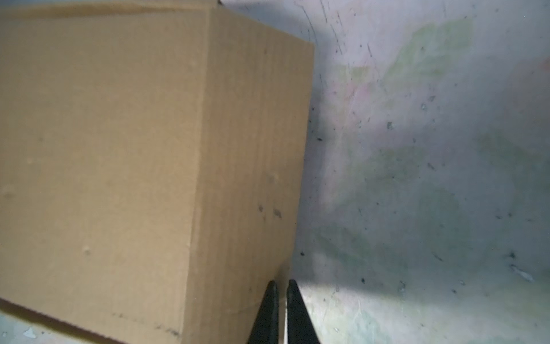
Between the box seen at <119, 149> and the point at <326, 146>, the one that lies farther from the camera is the point at <326, 146>.
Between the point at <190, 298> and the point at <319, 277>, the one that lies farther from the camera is the point at <319, 277>.
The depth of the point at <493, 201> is 10.7 centimeters.
